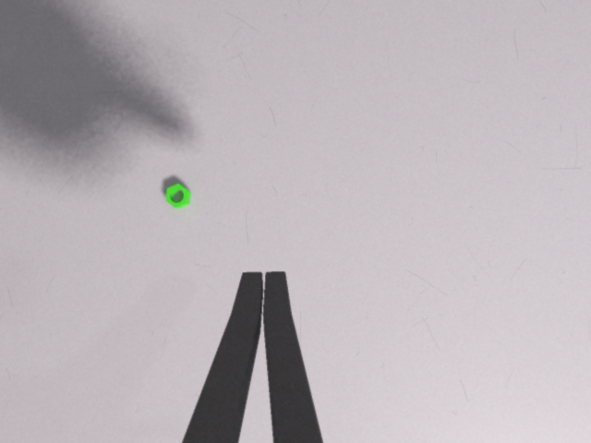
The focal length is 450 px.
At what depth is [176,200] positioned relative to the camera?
0.27 m

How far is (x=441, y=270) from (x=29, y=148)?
0.26 meters

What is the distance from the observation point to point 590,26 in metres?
0.27

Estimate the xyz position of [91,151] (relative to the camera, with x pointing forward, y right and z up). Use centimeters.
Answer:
(27.8, -12.7, 4.3)

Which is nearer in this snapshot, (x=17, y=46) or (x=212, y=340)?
(x=212, y=340)

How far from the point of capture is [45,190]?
278 millimetres

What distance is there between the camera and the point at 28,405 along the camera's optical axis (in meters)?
0.27

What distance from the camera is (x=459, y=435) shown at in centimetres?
25.2

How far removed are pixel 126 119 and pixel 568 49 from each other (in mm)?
271

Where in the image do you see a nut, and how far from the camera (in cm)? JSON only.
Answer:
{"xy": [171, 196], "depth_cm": 26.8}

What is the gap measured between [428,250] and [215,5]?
200mm

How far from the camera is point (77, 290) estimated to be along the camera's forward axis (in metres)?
0.27

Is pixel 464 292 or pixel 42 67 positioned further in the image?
pixel 42 67

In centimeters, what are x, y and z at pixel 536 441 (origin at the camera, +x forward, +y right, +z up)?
(24.9, 13.4, -12.3)

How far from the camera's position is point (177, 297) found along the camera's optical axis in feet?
0.88

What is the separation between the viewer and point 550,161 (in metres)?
0.26

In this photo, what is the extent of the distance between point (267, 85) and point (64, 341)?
19.8 centimetres
